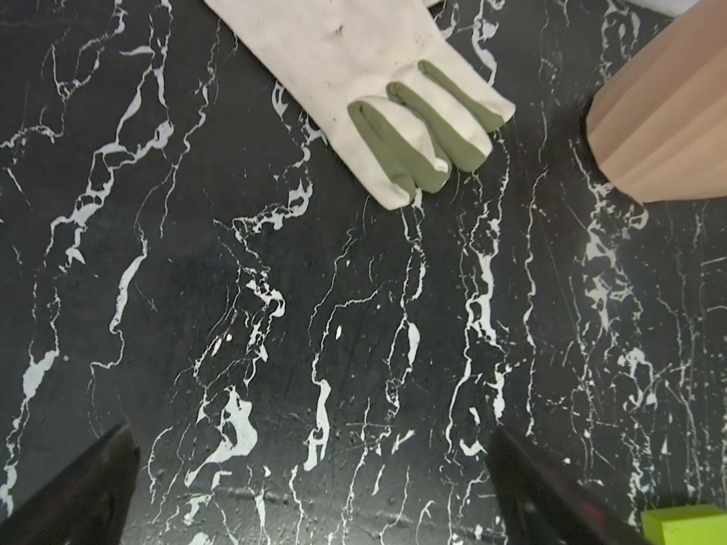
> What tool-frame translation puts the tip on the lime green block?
25.0 centimetres right, 18.4 centimetres down, 7.1 centimetres forward
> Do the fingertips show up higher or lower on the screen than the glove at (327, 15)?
lower
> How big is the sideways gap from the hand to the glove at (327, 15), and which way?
0.7 centimetres right
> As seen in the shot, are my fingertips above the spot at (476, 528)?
yes
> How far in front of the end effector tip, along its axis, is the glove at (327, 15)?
27.4 centimetres
